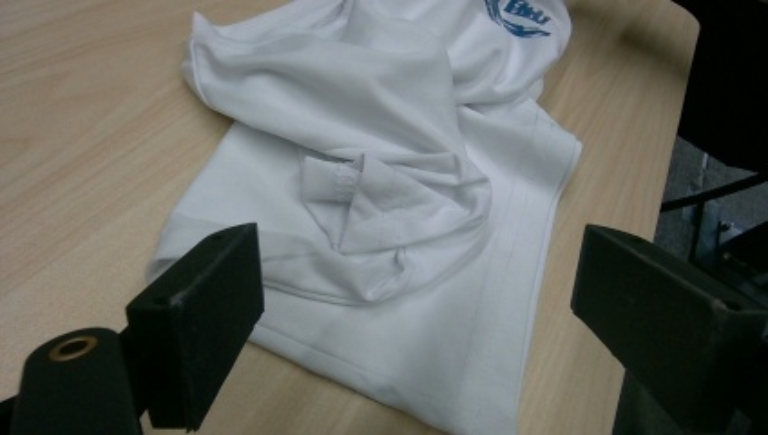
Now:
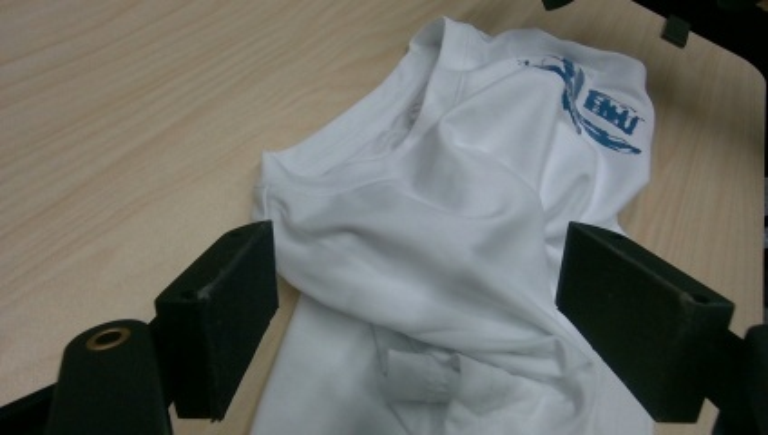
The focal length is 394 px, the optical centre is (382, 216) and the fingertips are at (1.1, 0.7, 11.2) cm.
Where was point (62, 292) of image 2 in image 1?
[18, 99]
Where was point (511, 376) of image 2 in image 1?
[412, 179]
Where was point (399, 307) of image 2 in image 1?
[315, 123]
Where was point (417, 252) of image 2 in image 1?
[328, 85]
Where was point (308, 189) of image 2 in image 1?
[234, 43]
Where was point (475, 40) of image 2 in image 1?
out of view
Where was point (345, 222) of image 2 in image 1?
[263, 59]
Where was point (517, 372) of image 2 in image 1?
[417, 178]
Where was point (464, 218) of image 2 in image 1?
[370, 51]
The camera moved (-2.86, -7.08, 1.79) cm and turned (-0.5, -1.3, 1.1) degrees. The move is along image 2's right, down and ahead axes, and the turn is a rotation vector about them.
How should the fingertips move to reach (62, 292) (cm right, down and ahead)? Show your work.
In image 1: (18, 99)
Lens distortion: small
With the camera's turn undone = (18, 99) rotated by (0.5, 1.3, -1.1) degrees = (31, 104)
Disparity in y = 104 − 292 = -188 px
Pixels from centre = 104 − 216 = -112 px
Depth = (focal length × move down − pixels from centre × move ahead) ÷ disparity = (394 × (-7.08) − (-112) × 1.79) ÷ (-188) = (-2789.52 − (-200.48)) ÷ (-188) = -2589.04 ÷ (-188) = 13.8 cm
Right of the camera ≈ -11.4 cm
Down from the camera ≈ 2.7 cm
From the fingertips = (right, down, depth) − fingertips = (-11.4, 2.7, 13.8) − (1.1, 0.7, 11.2) = (-12.5, 2.0, 2.6) cm
If I closed now, would that point be between the fingertips? no
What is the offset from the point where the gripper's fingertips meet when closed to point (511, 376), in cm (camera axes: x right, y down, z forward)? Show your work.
In image 1: (412, 179)
Lens distortion: small
With the camera's turn undone = (412, 179) rotated by (0.5, 1.3, -1.1) degrees = (420, 175)
Disparity in y = 175 − 376 = -201 px
Pixels from centre = 175 − 216 = -41 px
Depth = (focal length × move down − pixels from centre × move ahead) ÷ disparity = (394 × (-7.08) − (-41) × 1.79) ÷ (-201) = (-2789.52 − (-73.39)) ÷ (-201) = -2716.13 ÷ (-201) = 13.5 cm
Right of the camera = (x − centre x) × depth ÷ focal length = (511 − 382) × 13.5 ÷ 394 = 4.4 cm
Down from the camera = (y − centre y) × depth ÷ focal length = (376 − 216) × 13.5 ÷ 394 = 5.5 cm
From the fingertips = (right, down, depth) − fingertips = (4.4, 5.5, 13.5) − (1.1, 0.7, 11.2) = (3.3, 4.8, 2.3) cm
If I closed now, would that point be between the fingertips? no
